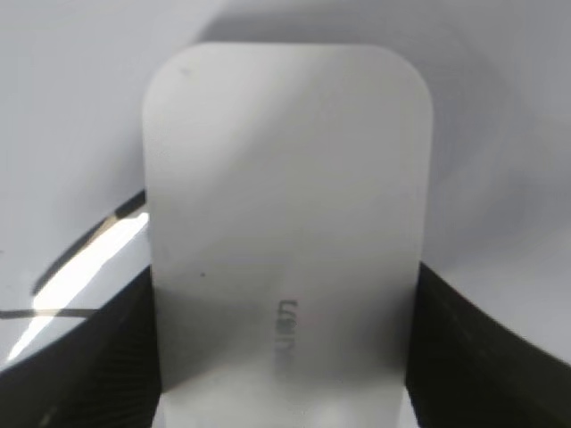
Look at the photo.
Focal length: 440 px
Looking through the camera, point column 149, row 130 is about 3.7 inches away.
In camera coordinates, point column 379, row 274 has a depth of 4.0 inches.
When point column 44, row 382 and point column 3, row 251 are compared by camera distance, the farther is point column 3, row 251.
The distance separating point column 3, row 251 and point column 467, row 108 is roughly 5.9 inches.
